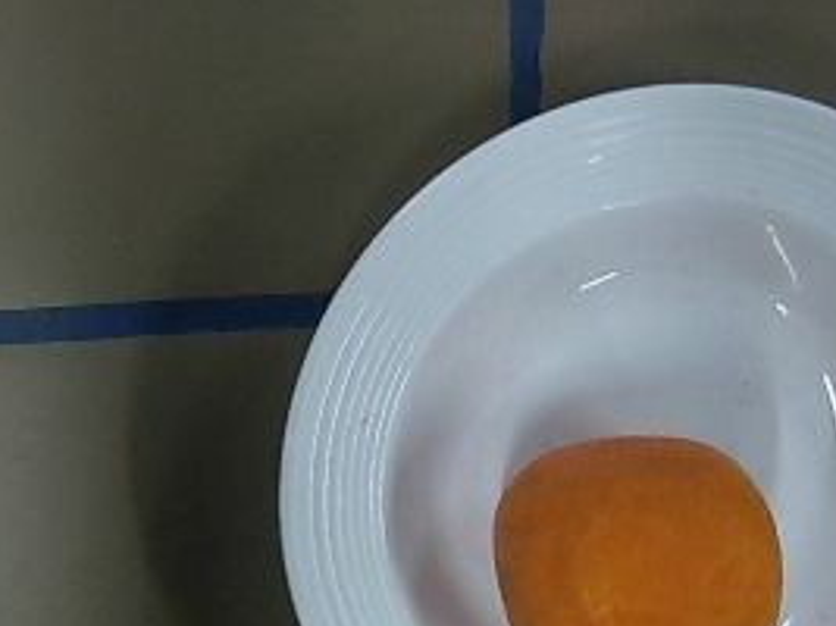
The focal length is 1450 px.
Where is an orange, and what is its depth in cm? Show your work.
Position in the image: (640, 558)
Edge pixels: (499, 566), (781, 566)
Size in pixels = 781 - 499 = 282 px
Physical size ≈ 7.2 cm
Depth = focal length * physical size / size in pixels = 1450 * 7.2 / 282 = 37.0 cm
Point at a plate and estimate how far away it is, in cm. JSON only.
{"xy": [724, 264], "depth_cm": 41.0}
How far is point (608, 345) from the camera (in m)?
0.42
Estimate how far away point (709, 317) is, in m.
0.42
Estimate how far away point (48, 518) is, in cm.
42.4
